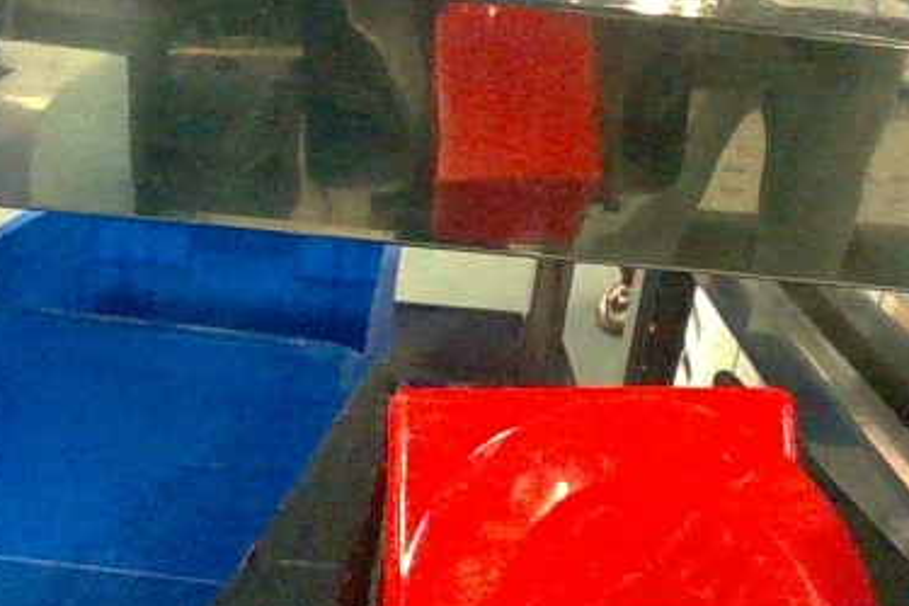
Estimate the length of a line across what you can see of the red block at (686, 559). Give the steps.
Physical span ≈ 3.2 cm
Endpoints: (381, 559), (861, 559)
Span in the image = 861 − 381 = 480 px
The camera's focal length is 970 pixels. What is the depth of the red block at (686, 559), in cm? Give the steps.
Depth = focal length × physical span ÷ span in the image = 970 × 3.2 ÷ 480 = 6.5 cm
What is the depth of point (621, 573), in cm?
6.2
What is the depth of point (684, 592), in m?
0.06
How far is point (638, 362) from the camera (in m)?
0.93
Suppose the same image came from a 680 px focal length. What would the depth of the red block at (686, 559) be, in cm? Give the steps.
Depth = focal length × physical span ÷ span in the image = 680 × 3.2 ÷ 480 = 4.5 cm
